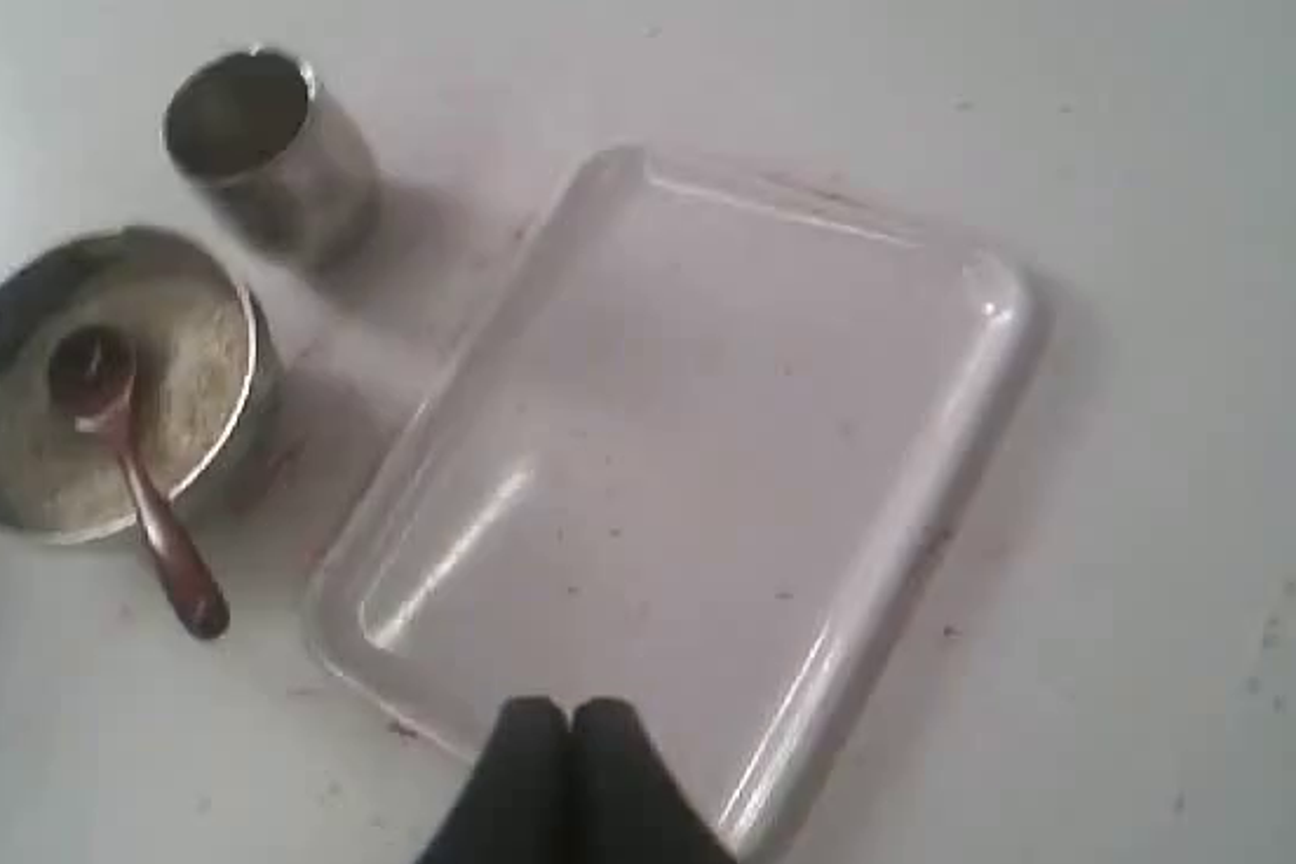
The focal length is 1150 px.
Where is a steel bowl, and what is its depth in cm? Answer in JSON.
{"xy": [45, 282], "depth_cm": 48.7}
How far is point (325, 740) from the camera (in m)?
0.434
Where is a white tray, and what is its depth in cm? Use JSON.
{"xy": [667, 498], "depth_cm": 44.7}
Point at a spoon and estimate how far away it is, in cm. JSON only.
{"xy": [92, 365], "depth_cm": 47.7}
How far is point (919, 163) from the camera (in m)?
0.492
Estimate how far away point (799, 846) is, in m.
0.386
